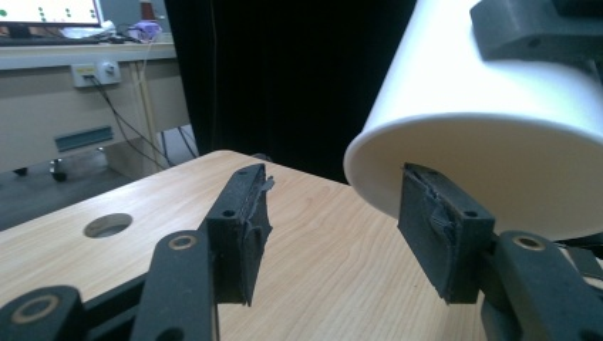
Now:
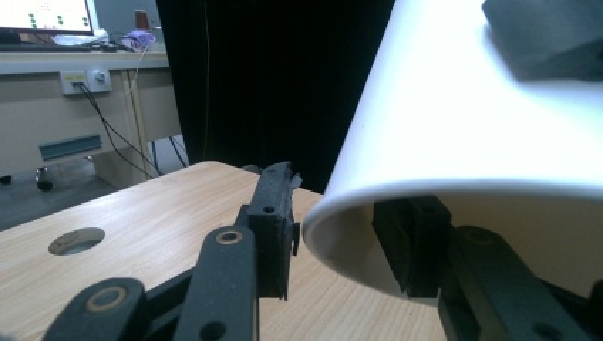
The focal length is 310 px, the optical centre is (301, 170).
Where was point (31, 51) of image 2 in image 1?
[43, 45]
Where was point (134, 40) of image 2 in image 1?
[141, 31]
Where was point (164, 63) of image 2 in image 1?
[171, 54]
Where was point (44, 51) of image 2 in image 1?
[55, 45]
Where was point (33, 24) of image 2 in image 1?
[42, 18]
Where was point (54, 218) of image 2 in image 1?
[84, 205]
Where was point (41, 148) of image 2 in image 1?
[57, 140]
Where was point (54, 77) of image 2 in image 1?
[66, 70]
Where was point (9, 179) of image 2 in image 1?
[25, 171]
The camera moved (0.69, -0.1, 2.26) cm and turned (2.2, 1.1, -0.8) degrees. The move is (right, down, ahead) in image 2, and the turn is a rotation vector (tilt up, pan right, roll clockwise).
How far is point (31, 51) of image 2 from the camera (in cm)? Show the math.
Same point in image 1: (43, 45)
Lens distortion: small
Corrected for the turn = (43, 45) rotated by (-2.2, -1.1, 0.8) degrees = (38, 53)
Parallax in x = 38 - 31 = 7 px, too small to triangulate
Depth by eye ~ 107.8 cm
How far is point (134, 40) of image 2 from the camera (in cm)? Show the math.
Same point in image 1: (141, 31)
Lens distortion: small
Corrected for the turn = (141, 31) rotated by (-2.2, -1.1, 0.8) degrees = (138, 42)
Parallax in x = 138 - 134 = 4 px, too small to triangulate
Depth by eye ~ 150.0 cm
